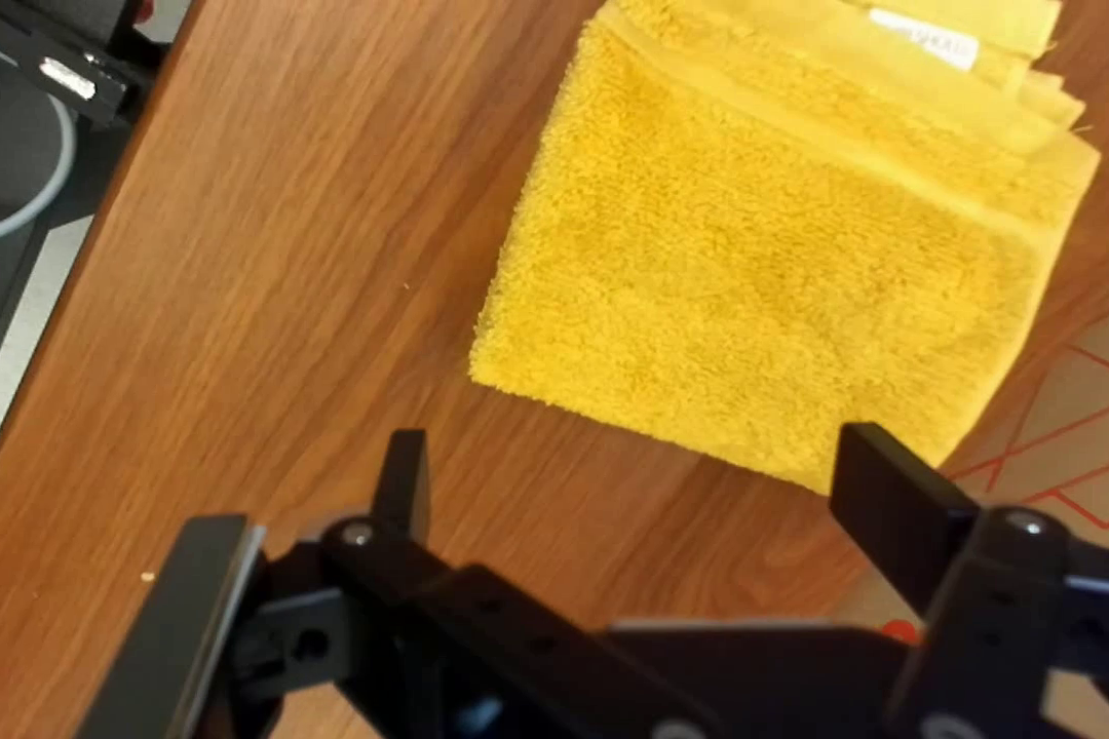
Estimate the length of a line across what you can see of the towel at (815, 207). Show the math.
Actual span ~ 19.4 cm
Opposite edges: (547, 121), (1048, 282)
Span in the image = sqrt((1048 - 547)**2 + (282 - 121)**2) = 526 px
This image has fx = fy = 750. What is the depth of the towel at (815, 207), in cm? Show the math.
Depth = focal length * actual span / span in the image = 750 * 19.4 / 526 = 27.7 cm
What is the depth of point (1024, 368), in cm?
31.8
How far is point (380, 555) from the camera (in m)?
0.109
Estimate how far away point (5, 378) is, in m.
0.355
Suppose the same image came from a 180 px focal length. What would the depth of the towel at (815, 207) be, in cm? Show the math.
Depth = focal length * actual span / span in the image = 180 * 19.4 / 526 = 6.6 cm
